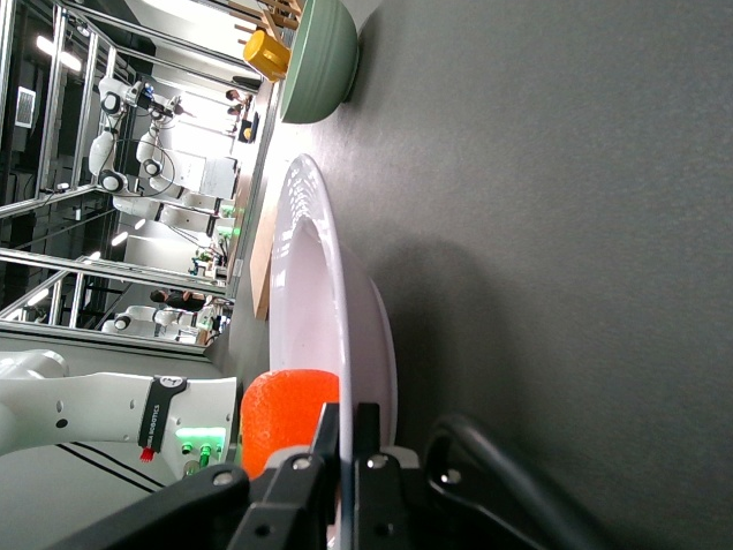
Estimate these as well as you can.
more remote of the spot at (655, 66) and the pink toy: not visible
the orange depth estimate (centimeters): 18
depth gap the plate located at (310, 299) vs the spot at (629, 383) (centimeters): 18
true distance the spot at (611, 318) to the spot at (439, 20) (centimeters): 22
